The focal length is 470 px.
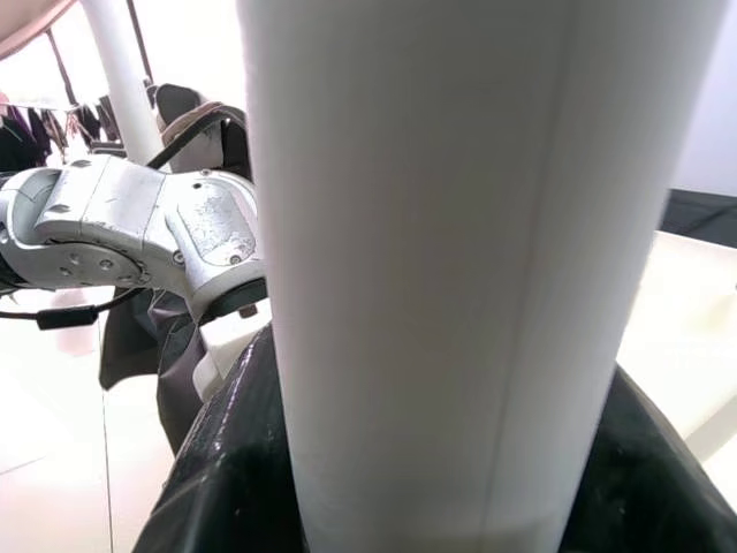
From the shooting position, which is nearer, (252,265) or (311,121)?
(311,121)

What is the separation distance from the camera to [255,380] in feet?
0.212

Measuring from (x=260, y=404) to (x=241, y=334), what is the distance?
91mm

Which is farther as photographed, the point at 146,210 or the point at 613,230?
the point at 146,210

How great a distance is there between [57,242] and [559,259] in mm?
242

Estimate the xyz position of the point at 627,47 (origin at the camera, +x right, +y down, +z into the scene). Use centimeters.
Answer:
(2.4, -2.0, 4.2)

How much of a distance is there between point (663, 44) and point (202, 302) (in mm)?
187

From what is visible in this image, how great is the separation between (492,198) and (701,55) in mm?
25

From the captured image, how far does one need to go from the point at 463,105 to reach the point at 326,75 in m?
0.014

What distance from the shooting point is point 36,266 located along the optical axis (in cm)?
22.0

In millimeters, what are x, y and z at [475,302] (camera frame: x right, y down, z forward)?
(12, 3, 52)

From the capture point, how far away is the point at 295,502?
0.060 m

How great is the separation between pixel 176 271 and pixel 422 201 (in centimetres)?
18.5

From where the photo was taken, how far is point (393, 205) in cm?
4.9

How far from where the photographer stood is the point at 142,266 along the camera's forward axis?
0.692 ft

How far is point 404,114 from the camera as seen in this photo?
4.5cm

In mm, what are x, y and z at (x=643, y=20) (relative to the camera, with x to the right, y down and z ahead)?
(24, -22, 41)

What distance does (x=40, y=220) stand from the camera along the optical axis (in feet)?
0.681

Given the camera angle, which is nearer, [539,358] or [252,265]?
[539,358]

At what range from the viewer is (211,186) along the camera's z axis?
223 mm

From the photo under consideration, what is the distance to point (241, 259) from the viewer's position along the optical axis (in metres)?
0.199
